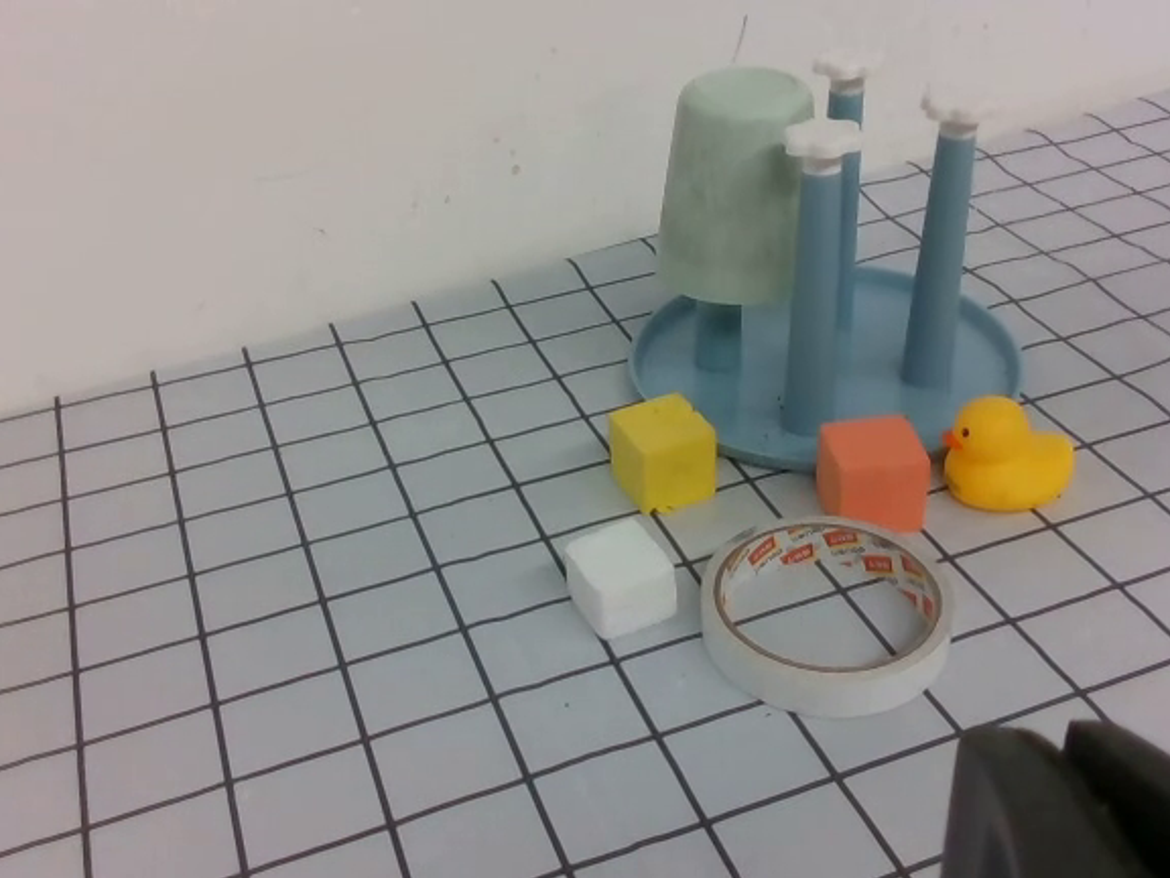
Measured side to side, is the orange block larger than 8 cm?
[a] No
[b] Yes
a
